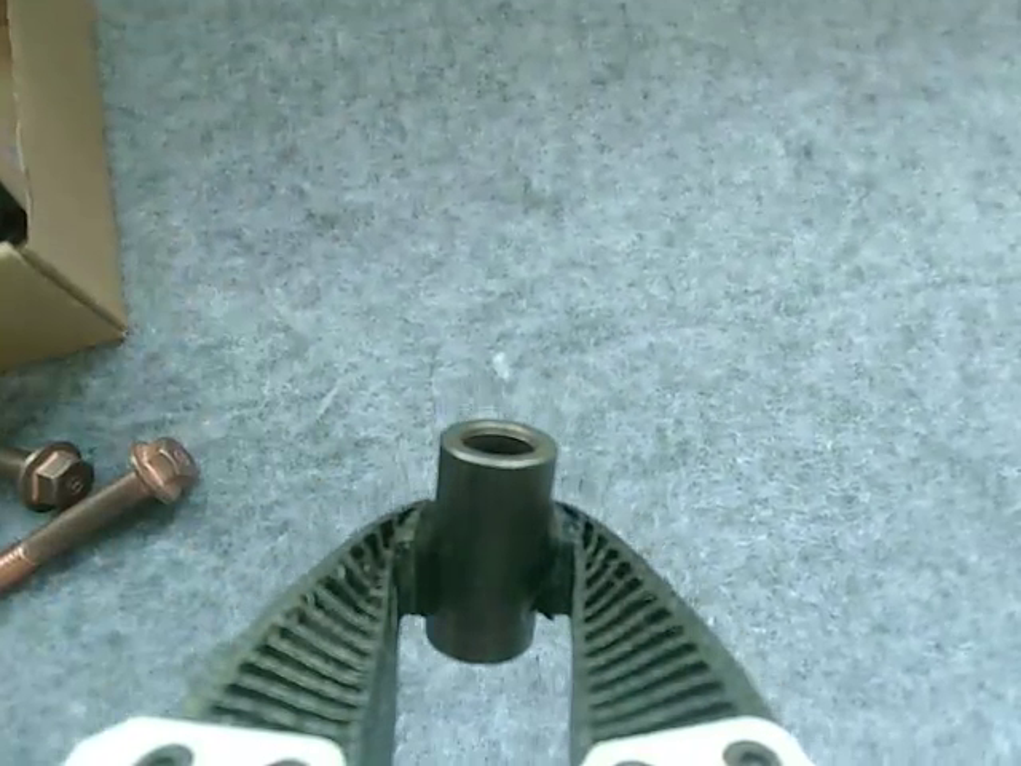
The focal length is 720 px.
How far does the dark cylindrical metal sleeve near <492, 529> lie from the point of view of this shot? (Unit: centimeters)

Approximately 10.4cm.

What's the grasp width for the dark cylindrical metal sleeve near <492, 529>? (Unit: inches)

Somewhere near 0.8in.

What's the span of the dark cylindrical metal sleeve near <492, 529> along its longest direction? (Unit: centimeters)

I'd say 3.7cm.

